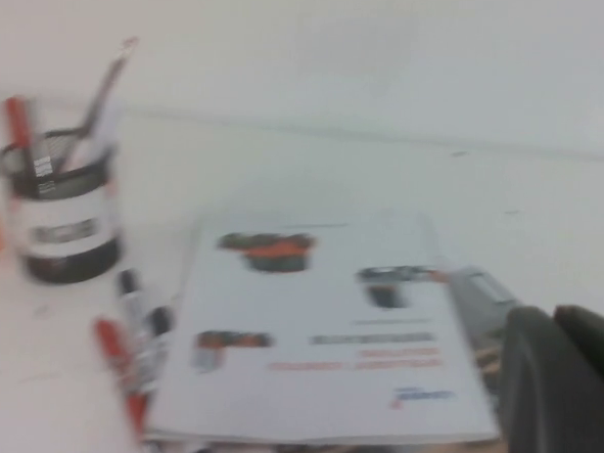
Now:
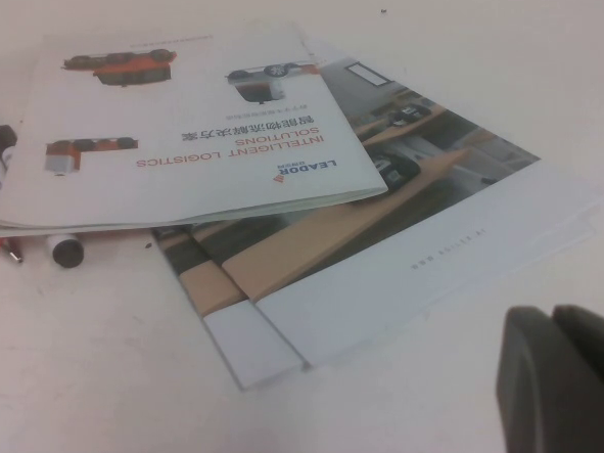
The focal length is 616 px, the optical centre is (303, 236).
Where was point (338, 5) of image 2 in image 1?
[469, 200]
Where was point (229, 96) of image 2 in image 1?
[358, 297]
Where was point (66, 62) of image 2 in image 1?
[221, 240]
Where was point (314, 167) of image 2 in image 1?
[429, 395]
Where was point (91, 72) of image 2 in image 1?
[240, 253]
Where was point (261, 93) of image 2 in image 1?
[387, 298]
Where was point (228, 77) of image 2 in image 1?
[360, 274]
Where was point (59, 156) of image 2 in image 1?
[205, 350]
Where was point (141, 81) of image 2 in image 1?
[282, 269]
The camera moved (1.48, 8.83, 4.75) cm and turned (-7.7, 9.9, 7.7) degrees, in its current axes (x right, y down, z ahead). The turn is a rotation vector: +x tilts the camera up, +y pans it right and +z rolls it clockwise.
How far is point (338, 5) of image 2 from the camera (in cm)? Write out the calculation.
Same point in image 1: (469, 200)
Lens distortion: small
Without the rotation = (469, 200) rotated by (7.7, -9.9, -7.7) degrees = (349, 103)
Shift in y = 103 − 5 = 98 px
Pixels from centre = 103 − 236 = -133 px
Depth = (focal length × move down − pixels from centre × move ahead) ÷ shift = (616 × 8.83 − (-133) × 4.75) ÷ 98 = (5439.28 − (-631.75)) ÷ 98 = 6071.03 ÷ 98 = 61.9 cm
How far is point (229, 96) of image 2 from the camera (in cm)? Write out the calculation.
Same point in image 1: (358, 297)
Lens distortion: small
Without the rotation = (358, 297) rotated by (7.7, -9.9, -7.7) degrees = (254, 213)
Shift in y = 213 − 96 = 117 px
Pixels from centre = 213 − 236 = -23 px
Depth = (focal length × move down − pixels from centre × move ahead) ÷ shift = (616 × 8.83 − (-23) × 4.75) ÷ 117 = (5439.28 − (-109.25)) ÷ 117 = 5548.53 ÷ 117 = 47.4 cm
